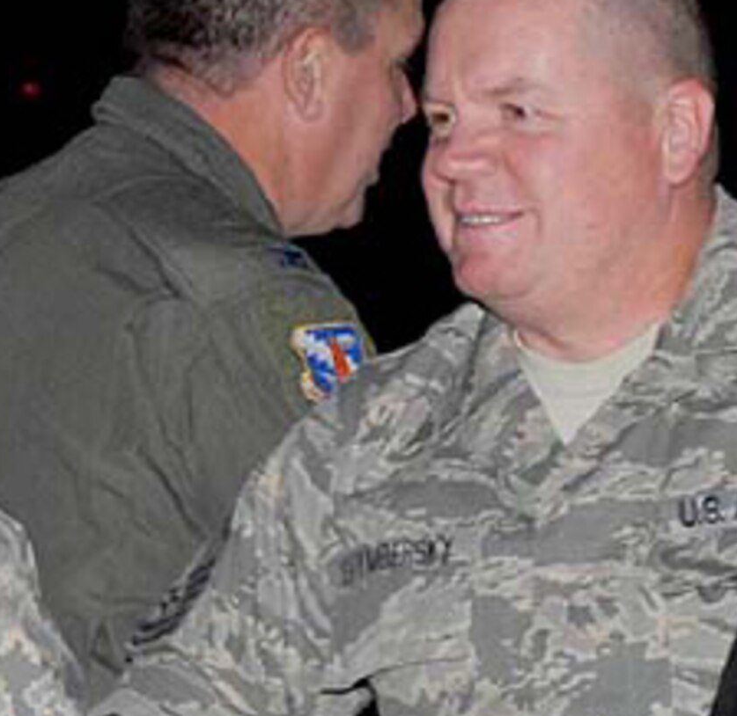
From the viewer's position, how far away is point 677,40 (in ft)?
11.2

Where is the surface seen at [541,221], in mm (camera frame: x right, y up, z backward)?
(189, 149, -3308)

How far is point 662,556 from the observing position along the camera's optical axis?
10.4ft

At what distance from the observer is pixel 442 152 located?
11.0ft

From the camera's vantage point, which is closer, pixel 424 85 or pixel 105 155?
pixel 424 85

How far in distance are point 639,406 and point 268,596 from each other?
48 cm

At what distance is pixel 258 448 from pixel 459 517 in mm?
659

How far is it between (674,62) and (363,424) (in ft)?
1.78

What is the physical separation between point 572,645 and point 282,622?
40cm

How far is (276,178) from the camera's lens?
4350mm

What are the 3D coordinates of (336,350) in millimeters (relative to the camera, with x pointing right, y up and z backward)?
(-42, 10, -3976)

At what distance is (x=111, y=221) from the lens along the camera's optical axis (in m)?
4.15

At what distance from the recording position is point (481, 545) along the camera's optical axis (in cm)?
326

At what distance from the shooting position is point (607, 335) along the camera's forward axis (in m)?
3.39

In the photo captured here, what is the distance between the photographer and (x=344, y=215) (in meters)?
4.52

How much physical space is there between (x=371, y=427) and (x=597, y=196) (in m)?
0.39

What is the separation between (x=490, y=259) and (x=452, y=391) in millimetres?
204

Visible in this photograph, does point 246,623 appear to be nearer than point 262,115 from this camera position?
Yes

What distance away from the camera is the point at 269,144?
4.34 meters

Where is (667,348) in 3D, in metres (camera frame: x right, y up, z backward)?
(0.33, 0.01, -3.30)

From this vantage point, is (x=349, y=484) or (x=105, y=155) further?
(x=105, y=155)
